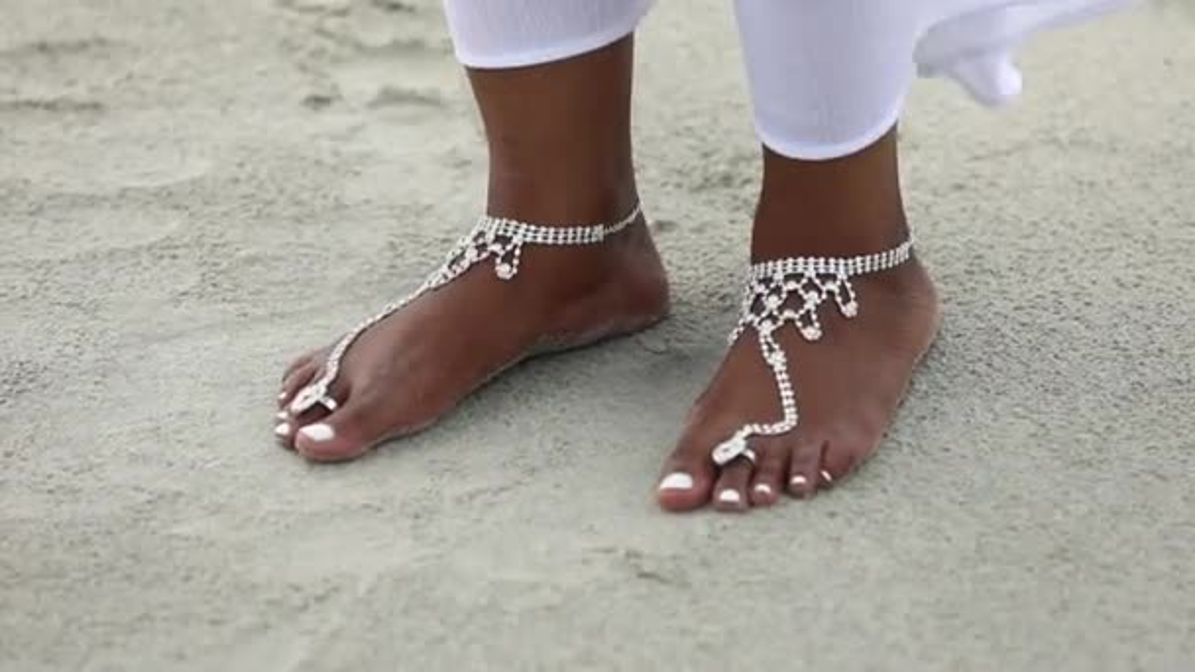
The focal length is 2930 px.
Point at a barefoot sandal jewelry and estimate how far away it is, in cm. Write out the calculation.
Location: (456, 264)
Edge pixels: (291, 401), (637, 205)
Apparent size = sqrt((637 - 291)^2 + (401 - 205)^2) = 398 px
Real size ≈ 21.0 cm
Distance = focal length * real size / apparent size = 2930 * 21.0 / 398 = 154.6 cm
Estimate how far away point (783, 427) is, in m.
1.461
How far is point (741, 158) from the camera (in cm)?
186.5
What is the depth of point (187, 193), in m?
1.828
